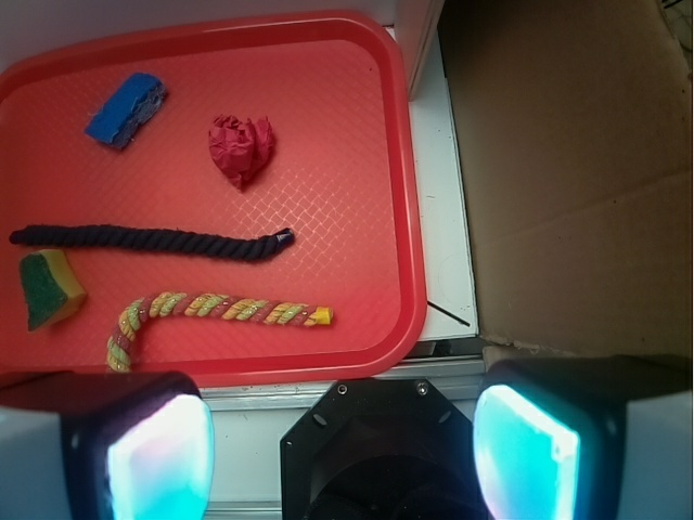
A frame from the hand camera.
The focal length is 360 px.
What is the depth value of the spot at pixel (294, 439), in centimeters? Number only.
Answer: 25.5
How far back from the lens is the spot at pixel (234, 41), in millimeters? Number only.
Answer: 298
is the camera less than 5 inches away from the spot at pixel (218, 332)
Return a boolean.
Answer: false
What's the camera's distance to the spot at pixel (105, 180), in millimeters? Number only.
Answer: 295
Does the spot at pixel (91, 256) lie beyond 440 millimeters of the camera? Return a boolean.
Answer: false
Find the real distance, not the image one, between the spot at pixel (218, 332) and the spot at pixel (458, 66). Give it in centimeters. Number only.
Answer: 28.0
